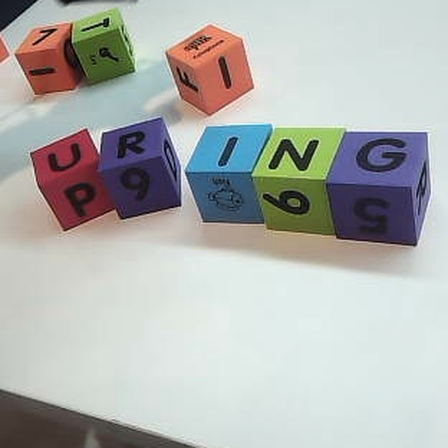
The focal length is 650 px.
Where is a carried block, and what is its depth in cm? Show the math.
Pixel: (379, 187)
Endpoints: (379, 132), (379, 241)
Size in pixels = 241 - 132 = 109 px
Physical size ≈ 6.9 cm
Distance from the camera = focal length * physical size / size in pixels = 650 * 6.9 / 109 = 41.1 cm
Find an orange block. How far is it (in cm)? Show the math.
Pixel: (210, 68)
Endpoints: (178, 88), (244, 48)
Size in pixels = sqrt((244 - 178)^2 + (88 - 48)^2) = 77 px
Physical size ≈ 7.1 cm
Distance from the camera = focal length * physical size / size in pixels = 650 * 7.1 / 77 = 59.9 cm
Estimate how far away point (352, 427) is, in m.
0.339
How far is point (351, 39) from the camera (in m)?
0.602
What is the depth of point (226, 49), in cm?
55.7
